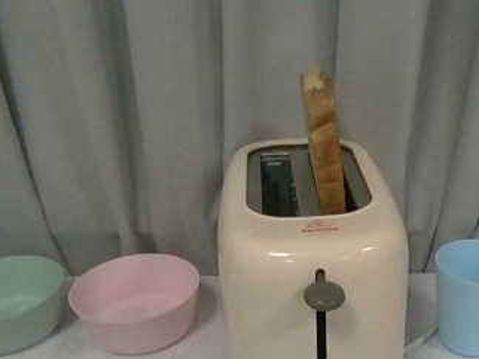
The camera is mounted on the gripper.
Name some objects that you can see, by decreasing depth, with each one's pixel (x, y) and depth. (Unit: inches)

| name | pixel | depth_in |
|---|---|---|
| pink bowl | [146, 303] | 23.2 |
| bread slice | [319, 99] | 16.0 |

